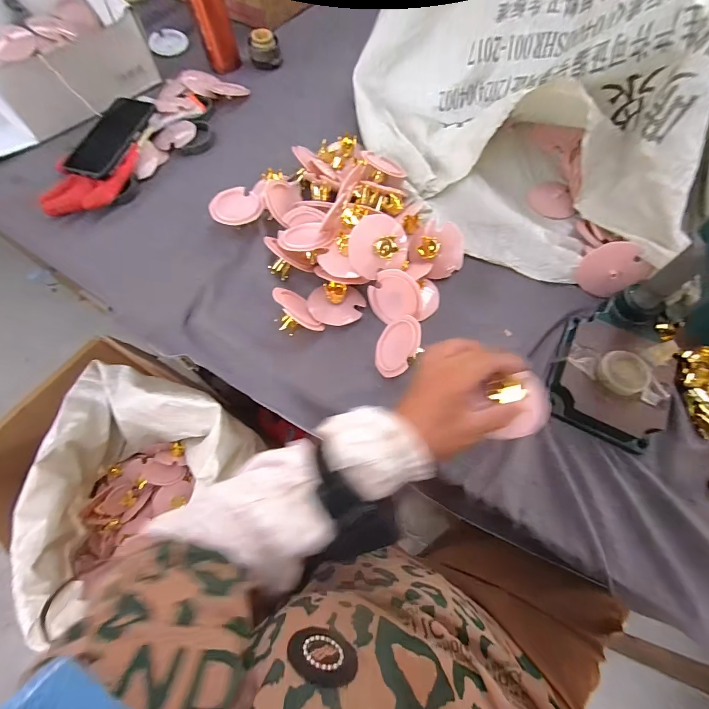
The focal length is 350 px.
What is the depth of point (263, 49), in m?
0.696
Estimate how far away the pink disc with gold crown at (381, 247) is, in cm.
42.5
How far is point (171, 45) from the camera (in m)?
0.775
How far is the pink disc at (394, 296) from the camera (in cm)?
44.2
